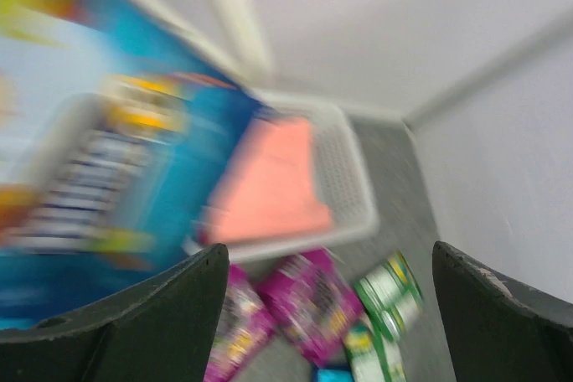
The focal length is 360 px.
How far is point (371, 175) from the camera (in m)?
0.860
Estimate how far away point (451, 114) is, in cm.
96.8
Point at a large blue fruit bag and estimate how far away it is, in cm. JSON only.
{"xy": [89, 152], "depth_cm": 16.0}
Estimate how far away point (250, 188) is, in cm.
58.9
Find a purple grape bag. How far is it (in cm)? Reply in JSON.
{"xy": [313, 305], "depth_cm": 58.0}
